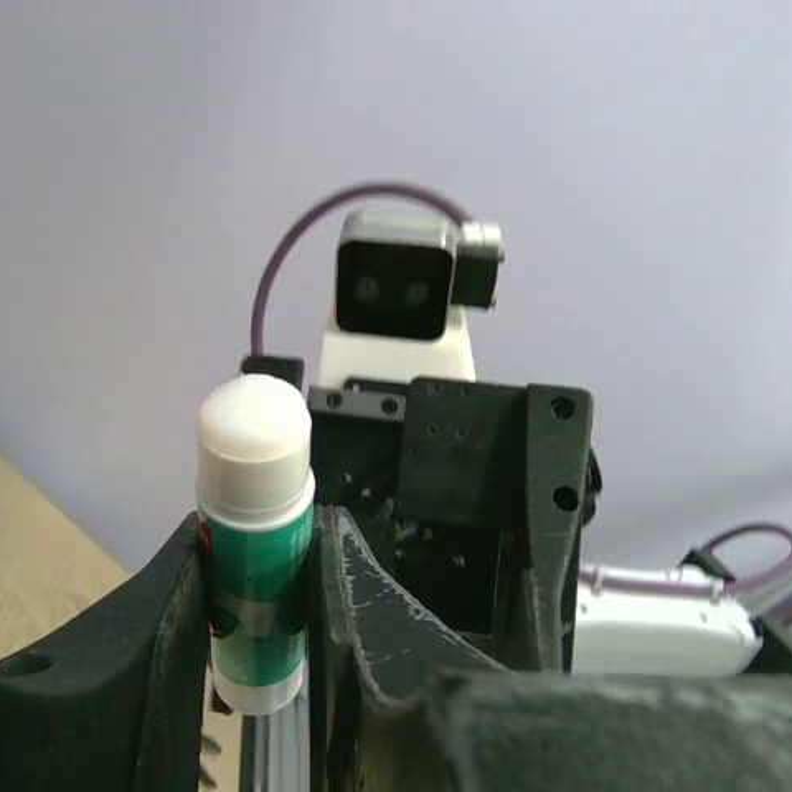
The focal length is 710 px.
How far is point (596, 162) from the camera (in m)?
0.664
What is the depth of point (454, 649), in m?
0.080
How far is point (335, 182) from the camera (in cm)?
66.6
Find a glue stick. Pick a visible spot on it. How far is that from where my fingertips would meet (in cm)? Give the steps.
Where the fingertips would meet: at (272, 518), depth ≈ 14.8 cm
Glue stick: at (254, 490), depth ≈ 10.6 cm
Forward = object depth − fingertip depth = 10.6 − 14.8 = -4.2 cm
Right of the fingertips ≈ 0.0 cm
Down from the fingertips ≈ -1.1 cm
Straight-line distance = √(forward² + right² + down²) = √((-4.2)² + 0.0² + (-1.1)²) = 4.3 cm
